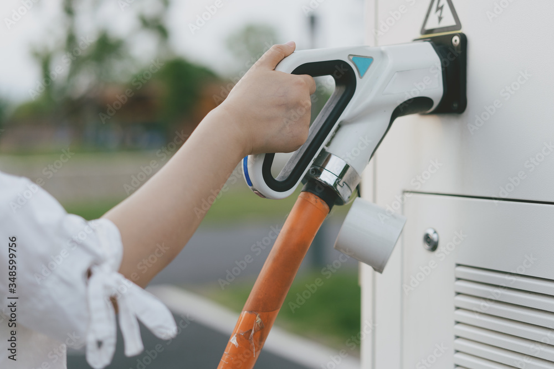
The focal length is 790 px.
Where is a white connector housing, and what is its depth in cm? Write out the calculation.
Position in the image: (369, 233)
Endpoints: (368, 264), (371, 202)
Apparent size = sqrt((371 - 368)^2 + (264 - 202)^2) = 62 px
Physical size: about 6.6 cm
Distance from the camera = focal length * physical size / apparent size = 790 * 6.6 / 62 = 84.1 cm
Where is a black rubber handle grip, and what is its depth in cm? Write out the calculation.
Position in the image: (318, 125)
Endpoints: (278, 191), (345, 62)
Apparent size = sqrt((345 - 278)^2 + (191 - 62)^2) = 145 px
Physical size: about 15.2 cm
Distance from the camera = focal length * physical size / apparent size = 790 * 15.2 / 145 = 82.8 cm
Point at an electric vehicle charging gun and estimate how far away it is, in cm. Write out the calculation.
Position in the image: (362, 109)
Endpoints: (254, 190), (463, 34)
Apparent size = sqrt((463 - 254)^2 + (190 - 34)^2) = 261 px
Physical size: about 27.7 cm
Distance from the camera = focal length * physical size / apparent size = 790 * 27.7 / 261 = 83.8 cm
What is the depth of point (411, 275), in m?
0.955
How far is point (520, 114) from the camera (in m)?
0.818
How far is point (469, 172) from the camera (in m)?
0.870
